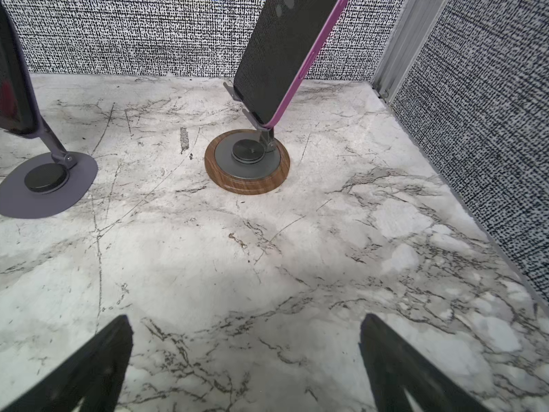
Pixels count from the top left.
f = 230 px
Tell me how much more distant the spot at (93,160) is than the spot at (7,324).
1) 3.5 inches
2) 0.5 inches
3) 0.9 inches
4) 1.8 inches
1
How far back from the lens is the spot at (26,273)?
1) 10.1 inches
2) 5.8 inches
2
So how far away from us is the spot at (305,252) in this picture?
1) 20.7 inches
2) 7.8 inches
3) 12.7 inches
2
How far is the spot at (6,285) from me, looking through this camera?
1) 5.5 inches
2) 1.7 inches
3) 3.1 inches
1
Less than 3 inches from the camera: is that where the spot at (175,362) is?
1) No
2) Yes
1
